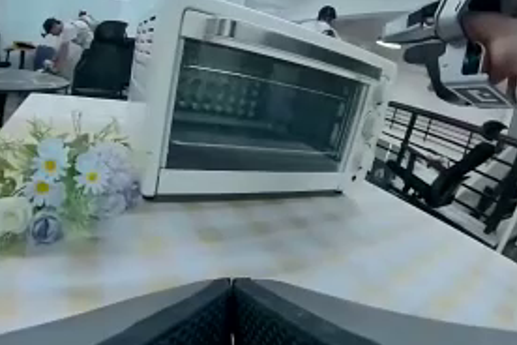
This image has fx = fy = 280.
The real width of the oven at (257, 117) is roughly 10.3in.
